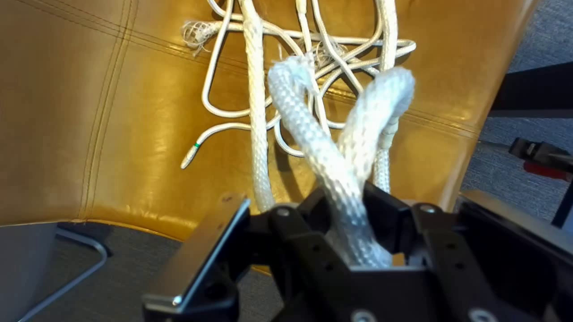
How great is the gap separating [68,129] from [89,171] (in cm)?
5.0

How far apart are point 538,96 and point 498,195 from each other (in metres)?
0.68

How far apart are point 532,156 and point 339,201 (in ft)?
1.21

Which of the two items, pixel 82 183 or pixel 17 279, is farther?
pixel 17 279

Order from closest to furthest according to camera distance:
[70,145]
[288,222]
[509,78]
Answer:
[288,222]
[70,145]
[509,78]

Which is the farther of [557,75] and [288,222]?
[557,75]

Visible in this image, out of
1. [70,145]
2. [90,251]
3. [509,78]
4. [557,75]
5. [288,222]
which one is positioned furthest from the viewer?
[90,251]

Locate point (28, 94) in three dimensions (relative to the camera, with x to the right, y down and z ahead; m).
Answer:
(-0.223, -0.058, 0.285)

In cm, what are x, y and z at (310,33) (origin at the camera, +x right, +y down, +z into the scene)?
(2.7, -13.9, 35.5)

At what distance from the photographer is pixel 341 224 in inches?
4.73

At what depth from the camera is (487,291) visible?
7.9cm

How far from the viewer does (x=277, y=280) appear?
0.401 ft

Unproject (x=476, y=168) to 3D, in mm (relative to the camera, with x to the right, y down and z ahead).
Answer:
(656, 25, 1132)

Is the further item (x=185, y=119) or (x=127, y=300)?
(x=127, y=300)

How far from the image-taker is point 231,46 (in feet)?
1.19

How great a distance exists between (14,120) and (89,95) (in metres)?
0.07

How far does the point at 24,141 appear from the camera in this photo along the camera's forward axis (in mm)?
293

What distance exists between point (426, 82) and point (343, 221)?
289 mm

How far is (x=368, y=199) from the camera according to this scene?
14.3cm

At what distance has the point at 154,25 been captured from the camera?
0.36 m

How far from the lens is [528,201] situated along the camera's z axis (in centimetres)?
112.2

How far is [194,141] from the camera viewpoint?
377 mm

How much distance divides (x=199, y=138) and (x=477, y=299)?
33.6 centimetres
